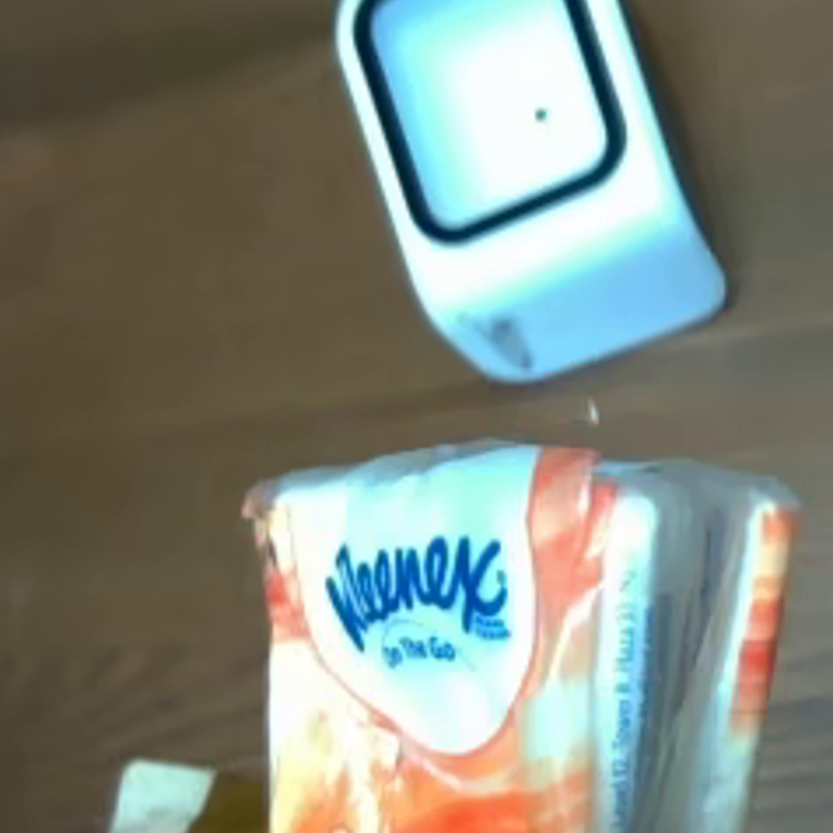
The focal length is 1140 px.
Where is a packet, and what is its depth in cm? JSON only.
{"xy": [523, 596], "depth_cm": 9.4}
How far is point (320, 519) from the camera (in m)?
0.111
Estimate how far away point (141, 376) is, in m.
0.476
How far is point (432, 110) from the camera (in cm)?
34.9
